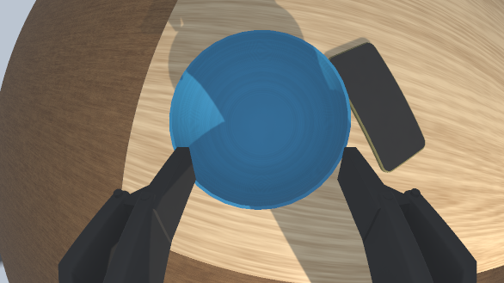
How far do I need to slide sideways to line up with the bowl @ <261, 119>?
Centering the tool tip on the bowl @ <261, 119> calls for a sideways translation of 0.3 inches to the left.

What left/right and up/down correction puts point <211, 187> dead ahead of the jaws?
Lining the jaws up with point <211, 187> requires a translation of 2.0 inches to the left and 2.2 inches down.

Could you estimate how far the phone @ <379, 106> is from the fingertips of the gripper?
The gap from the gripper tips to the phone @ <379, 106> is around 7.1 inches.

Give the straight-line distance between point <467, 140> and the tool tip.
From the end effector fingertips to point <467, 140> it is 12.5 inches.

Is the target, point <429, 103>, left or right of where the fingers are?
To line up with point <429, 103>, the gripper must shift right.

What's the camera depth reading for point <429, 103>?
The distance from the camera to point <429, 103> is 9.5 inches.

